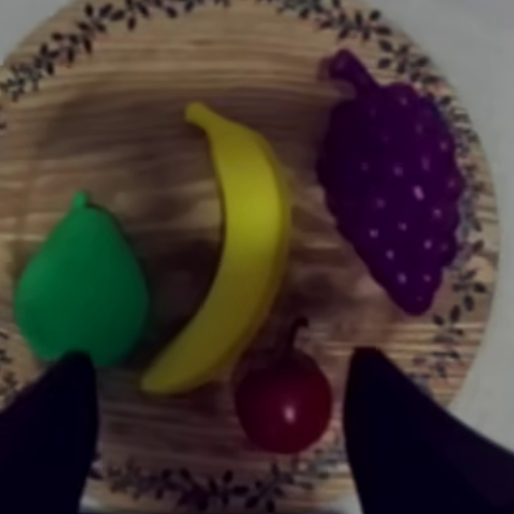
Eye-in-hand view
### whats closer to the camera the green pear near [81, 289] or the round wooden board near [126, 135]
the green pear

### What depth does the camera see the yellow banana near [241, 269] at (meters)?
0.281 meters

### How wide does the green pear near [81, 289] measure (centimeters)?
6.4 centimeters

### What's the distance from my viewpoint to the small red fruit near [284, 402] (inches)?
10.7 inches

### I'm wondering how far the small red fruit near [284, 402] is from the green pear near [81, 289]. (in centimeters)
10.7 centimeters

